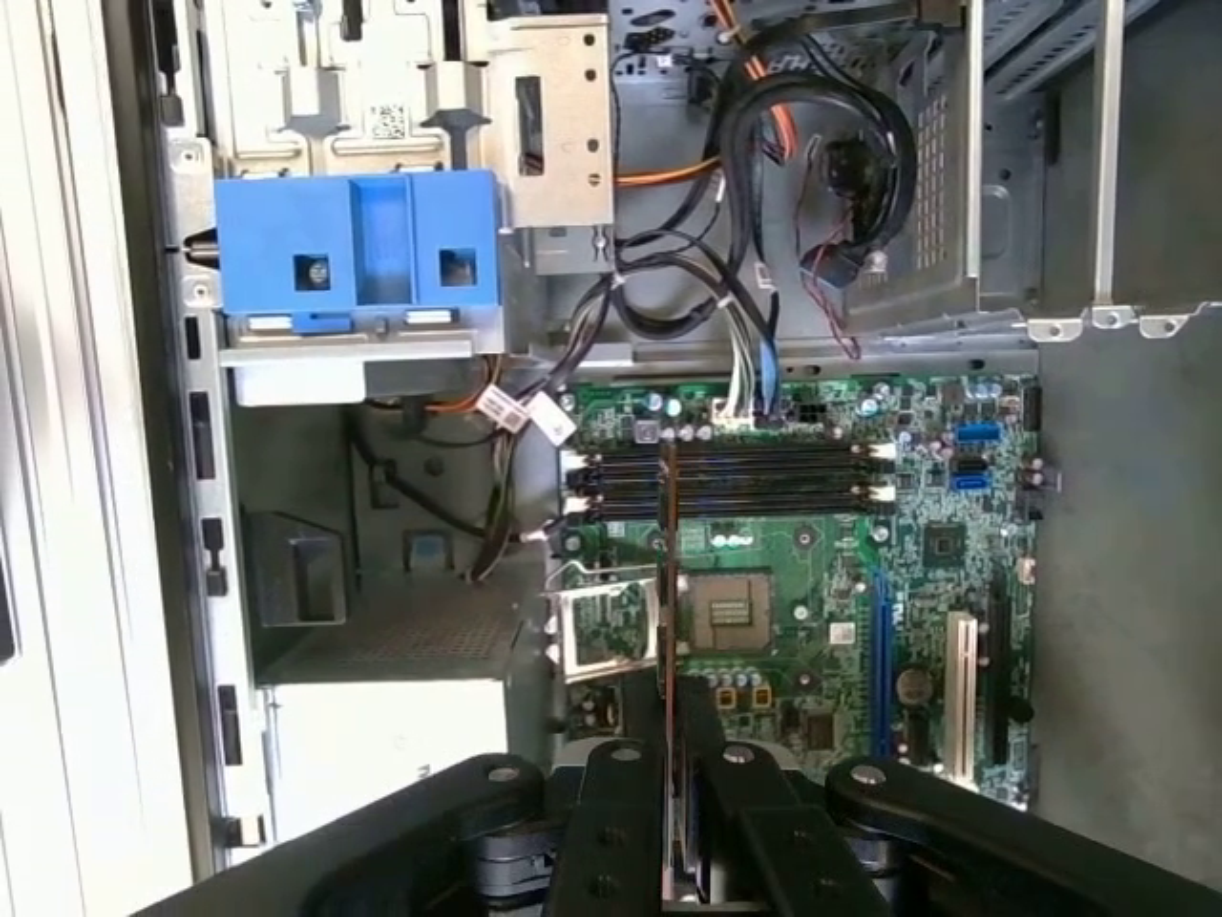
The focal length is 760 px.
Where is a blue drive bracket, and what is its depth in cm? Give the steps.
Position in the image: (329, 249)
Opposite edges: (220, 259), (497, 247)
Size in pixels = √((497 - 220)² + (259 - 247)²) = 277 px
Real size ≈ 8.2 cm
Distance = focal length × real size / size in pixels = 760 × 8.2 / 277 = 22.5 cm
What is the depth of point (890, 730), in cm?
39.7
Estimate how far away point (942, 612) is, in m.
0.391
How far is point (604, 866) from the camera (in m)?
0.082
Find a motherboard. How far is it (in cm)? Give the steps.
Position in the image: (854, 543)
Opposite edges: (562, 554), (1032, 591)
Size in pixels = √((1032 - 562)² + (591 - 554)²) = 471 px
Real size ≈ 24.5 cm
Distance = focal length × real size / size in pixels = 760 × 24.5 / 471 = 39.5 cm
